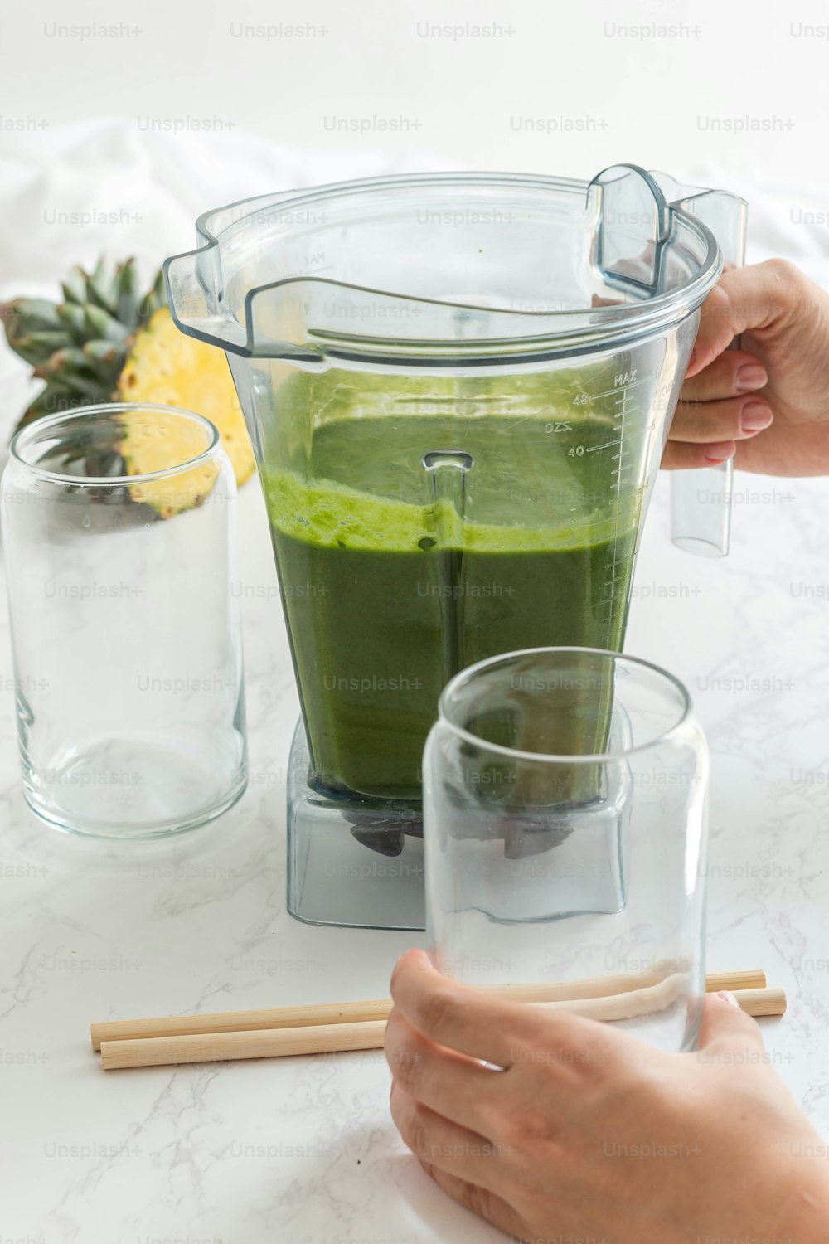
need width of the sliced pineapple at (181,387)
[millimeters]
83 mm.
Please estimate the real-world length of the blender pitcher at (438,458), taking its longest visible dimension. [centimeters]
24.0 cm.
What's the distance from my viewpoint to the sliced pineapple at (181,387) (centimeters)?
97.5 cm.
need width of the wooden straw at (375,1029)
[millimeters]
8 mm.
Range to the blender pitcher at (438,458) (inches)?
25.7 in.
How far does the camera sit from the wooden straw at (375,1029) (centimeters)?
66.0 cm.
